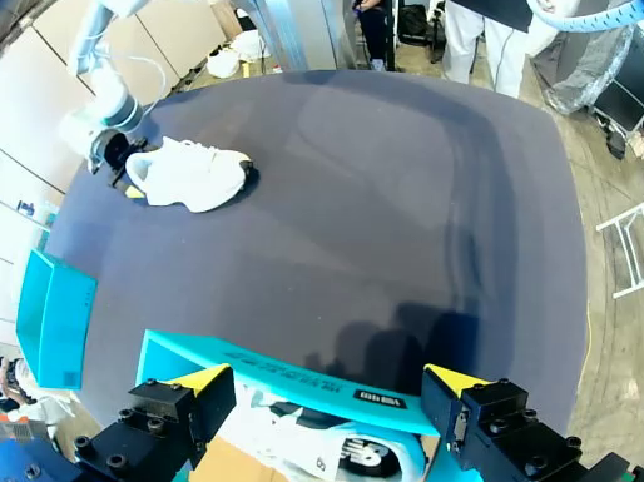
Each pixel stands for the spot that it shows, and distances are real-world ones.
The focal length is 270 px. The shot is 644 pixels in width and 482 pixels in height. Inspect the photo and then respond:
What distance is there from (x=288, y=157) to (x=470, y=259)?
352 mm

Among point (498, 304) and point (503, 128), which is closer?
point (498, 304)

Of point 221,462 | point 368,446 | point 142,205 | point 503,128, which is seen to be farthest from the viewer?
point 142,205

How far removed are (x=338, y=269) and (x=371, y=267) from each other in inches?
1.80

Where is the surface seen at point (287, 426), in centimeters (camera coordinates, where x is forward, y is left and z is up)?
(22.0, 3.7, -18.7)

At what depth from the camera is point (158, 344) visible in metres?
0.249

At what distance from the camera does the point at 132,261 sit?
46.8 centimetres

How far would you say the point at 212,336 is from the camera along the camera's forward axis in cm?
36.8

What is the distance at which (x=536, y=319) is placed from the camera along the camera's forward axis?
279 millimetres

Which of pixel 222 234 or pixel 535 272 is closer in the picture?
pixel 535 272

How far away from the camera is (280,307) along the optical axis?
365mm

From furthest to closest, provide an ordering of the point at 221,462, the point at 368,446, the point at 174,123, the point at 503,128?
the point at 174,123, the point at 503,128, the point at 221,462, the point at 368,446

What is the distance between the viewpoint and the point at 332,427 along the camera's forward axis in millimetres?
211

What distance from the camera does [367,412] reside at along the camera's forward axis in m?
0.177

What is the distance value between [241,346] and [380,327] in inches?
7.94

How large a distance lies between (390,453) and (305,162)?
458mm

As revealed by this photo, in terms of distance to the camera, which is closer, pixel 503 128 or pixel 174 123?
pixel 503 128

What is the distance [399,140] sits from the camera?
0.438 m

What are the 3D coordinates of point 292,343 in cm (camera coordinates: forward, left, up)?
(34.1, 4.1, -14.0)

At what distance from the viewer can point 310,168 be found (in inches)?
17.66

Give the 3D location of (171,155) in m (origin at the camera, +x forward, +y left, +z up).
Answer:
(0.414, 0.276, 0.163)

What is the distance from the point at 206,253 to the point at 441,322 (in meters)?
0.386

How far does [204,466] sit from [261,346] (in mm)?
242
